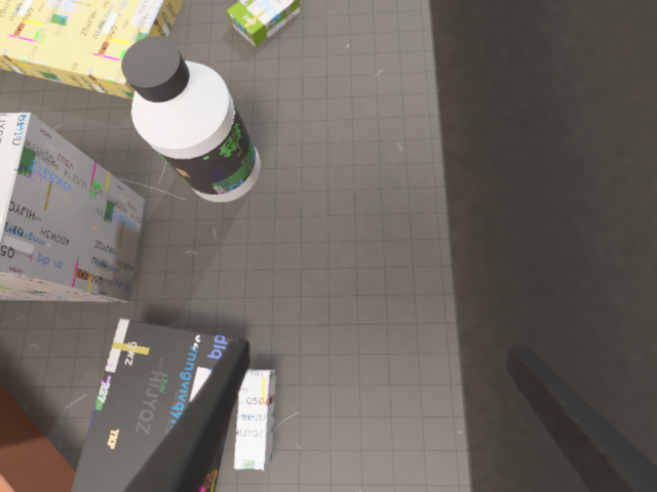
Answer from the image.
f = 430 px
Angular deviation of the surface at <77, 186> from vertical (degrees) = 0
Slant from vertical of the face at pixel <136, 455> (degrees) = 90
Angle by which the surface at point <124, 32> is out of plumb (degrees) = 90
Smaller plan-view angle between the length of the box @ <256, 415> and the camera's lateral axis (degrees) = 89
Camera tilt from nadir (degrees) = 15
